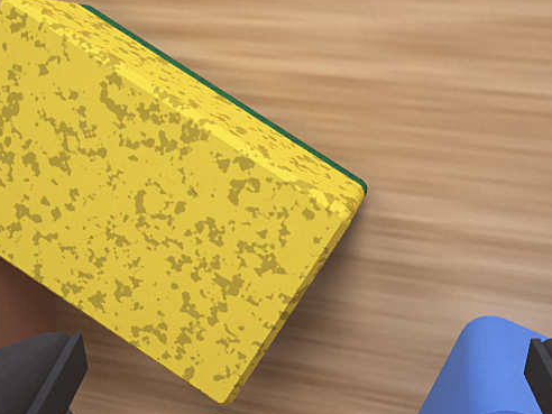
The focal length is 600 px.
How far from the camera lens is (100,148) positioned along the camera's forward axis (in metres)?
0.163

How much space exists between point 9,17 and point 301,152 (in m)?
0.084

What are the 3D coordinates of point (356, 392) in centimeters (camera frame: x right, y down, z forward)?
(2.7, 6.3, 20.3)

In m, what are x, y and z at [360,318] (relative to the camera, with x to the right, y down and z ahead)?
(0.028, 0.036, 0.196)

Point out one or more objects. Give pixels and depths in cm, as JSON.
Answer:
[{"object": "sponge", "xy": [139, 191], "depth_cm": 16.3}]

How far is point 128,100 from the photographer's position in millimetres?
157

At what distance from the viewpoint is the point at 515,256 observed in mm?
179

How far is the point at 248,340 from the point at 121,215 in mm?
48

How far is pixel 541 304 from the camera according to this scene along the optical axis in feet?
0.591

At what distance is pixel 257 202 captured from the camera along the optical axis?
15.5 cm

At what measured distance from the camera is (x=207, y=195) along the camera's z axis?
0.518ft

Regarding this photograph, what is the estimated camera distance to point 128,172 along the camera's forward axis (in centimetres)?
16.2

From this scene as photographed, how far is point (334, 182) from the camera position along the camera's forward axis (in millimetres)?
166
